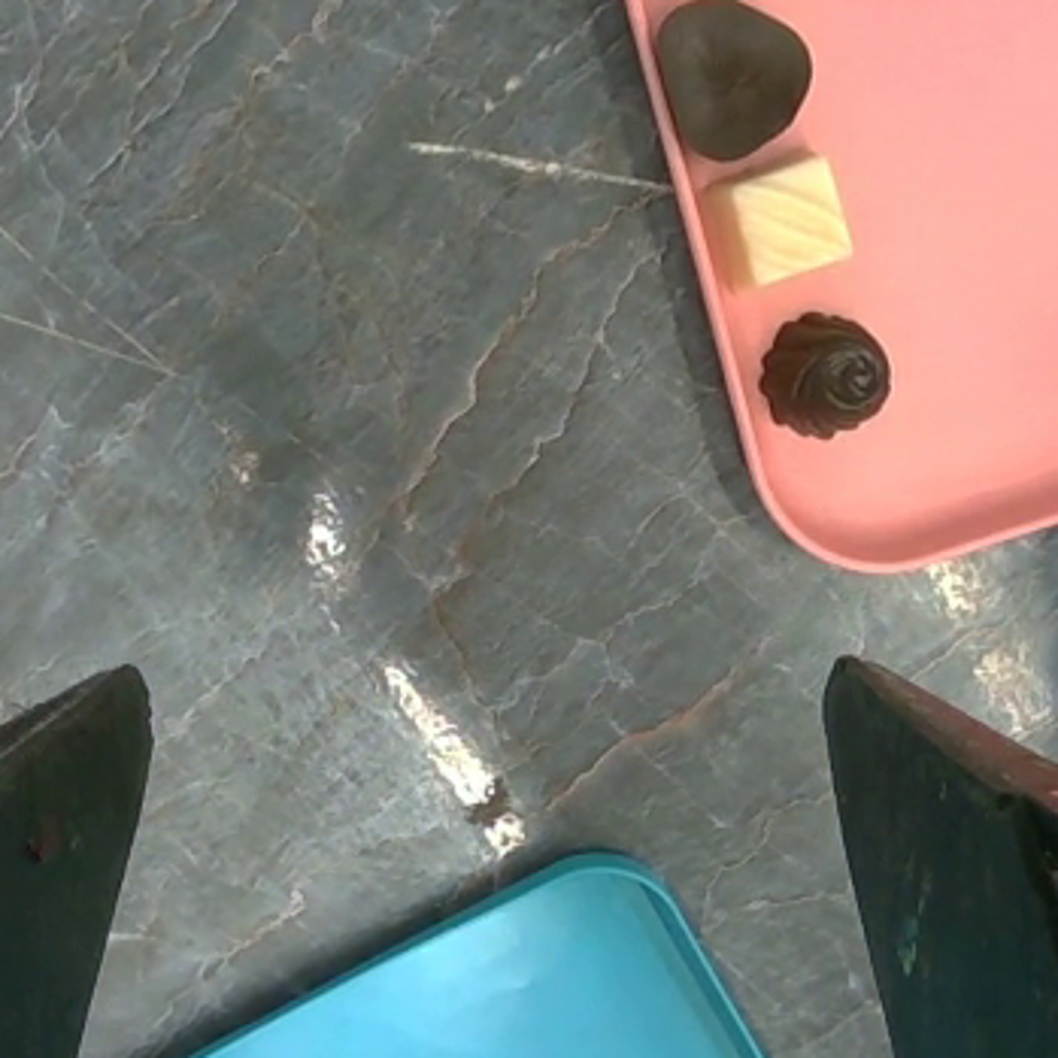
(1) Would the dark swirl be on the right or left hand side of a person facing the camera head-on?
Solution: left
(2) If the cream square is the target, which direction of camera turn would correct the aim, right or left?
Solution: right
